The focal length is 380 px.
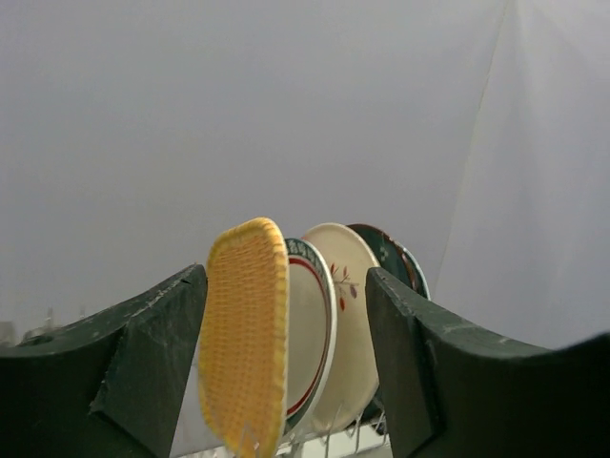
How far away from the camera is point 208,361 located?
15.78 inches

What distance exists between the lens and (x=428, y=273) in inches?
33.36

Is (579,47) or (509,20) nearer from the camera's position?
(579,47)

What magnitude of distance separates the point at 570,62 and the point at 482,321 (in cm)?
49.6

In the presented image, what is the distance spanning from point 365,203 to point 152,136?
1.294 ft

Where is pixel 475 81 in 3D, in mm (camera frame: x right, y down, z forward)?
(356, -303, 745)

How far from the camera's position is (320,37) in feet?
1.91

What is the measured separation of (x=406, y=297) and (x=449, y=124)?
740 mm

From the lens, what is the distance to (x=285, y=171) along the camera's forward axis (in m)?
0.62

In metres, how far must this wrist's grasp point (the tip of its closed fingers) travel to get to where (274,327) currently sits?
0.14

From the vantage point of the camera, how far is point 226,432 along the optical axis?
327 millimetres

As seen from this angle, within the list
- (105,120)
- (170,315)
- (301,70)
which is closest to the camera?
(170,315)

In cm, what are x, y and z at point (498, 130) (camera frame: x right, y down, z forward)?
(39.9, -20.4, 73.9)

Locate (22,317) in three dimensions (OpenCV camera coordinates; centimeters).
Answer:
(-37.2, 11.4, 49.9)

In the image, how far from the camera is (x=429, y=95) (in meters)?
0.71

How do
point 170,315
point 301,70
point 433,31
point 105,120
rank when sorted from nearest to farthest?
1. point 170,315
2. point 105,120
3. point 301,70
4. point 433,31

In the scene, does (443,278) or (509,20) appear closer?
(509,20)

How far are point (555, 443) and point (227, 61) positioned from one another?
1.887ft

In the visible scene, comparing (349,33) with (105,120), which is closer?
(105,120)

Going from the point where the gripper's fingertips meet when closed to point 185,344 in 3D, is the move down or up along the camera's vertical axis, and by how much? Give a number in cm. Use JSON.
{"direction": "down", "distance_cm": 2.0}

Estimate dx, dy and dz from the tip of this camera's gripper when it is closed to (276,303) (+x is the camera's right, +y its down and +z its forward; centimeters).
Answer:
(-1.0, 3.5, 12.4)

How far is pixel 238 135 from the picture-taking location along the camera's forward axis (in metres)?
0.57

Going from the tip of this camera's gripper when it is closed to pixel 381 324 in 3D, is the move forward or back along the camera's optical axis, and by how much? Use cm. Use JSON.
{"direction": "back", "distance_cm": 3.1}

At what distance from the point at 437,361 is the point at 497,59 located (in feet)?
2.79

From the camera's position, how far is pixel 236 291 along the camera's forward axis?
35.8 centimetres

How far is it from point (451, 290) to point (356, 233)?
20.90 inches

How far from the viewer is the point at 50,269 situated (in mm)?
500
